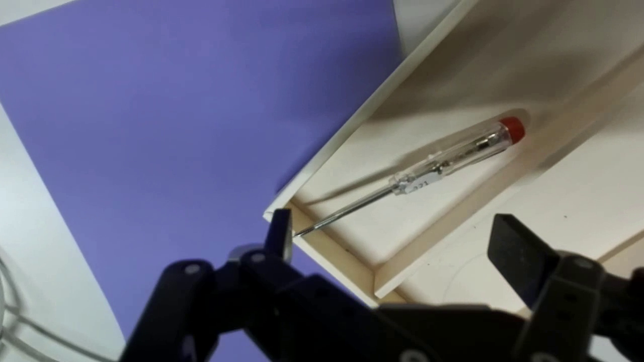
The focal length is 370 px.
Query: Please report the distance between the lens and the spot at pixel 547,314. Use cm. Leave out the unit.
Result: 8.5
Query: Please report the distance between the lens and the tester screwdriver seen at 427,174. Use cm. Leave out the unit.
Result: 21.1
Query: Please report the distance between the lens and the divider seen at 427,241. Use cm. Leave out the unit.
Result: 23.7
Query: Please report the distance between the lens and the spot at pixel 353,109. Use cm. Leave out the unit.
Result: 21.7
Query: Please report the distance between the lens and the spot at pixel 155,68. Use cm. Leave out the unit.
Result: 22.3
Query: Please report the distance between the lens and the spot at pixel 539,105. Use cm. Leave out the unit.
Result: 20.4
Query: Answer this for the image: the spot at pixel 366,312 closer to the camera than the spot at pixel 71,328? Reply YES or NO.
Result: YES.
